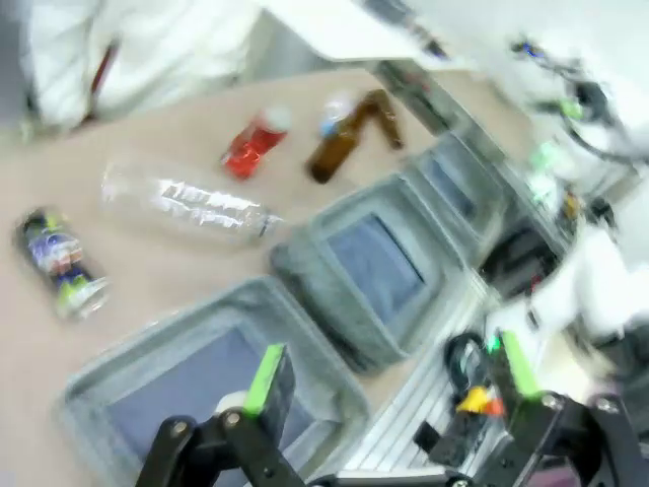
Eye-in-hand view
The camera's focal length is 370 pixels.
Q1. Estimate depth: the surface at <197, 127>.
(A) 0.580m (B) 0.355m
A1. (A) 0.580m

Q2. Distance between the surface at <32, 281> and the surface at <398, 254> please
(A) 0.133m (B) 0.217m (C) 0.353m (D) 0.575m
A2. (D) 0.575m

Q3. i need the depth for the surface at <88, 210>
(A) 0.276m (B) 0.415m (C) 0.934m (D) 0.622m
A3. (B) 0.415m

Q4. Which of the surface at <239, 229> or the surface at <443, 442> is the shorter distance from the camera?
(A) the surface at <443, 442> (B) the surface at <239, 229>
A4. (B) the surface at <239, 229>

